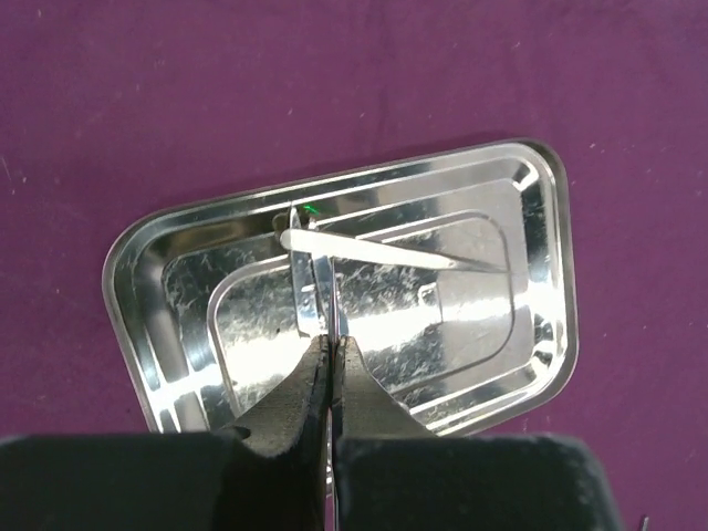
If I'm looking through this camera, how far away is the spot at (121, 386)? A rough figure will do.
about 20 cm
In this picture, how far from the camera is the thin silver instrument at pixel (314, 282)? A rough figure will do.
about 22 cm
Could you figure out which of the tray at pixel (519, 332) and the spot at (292, 76) is farther away?
the tray at pixel (519, 332)
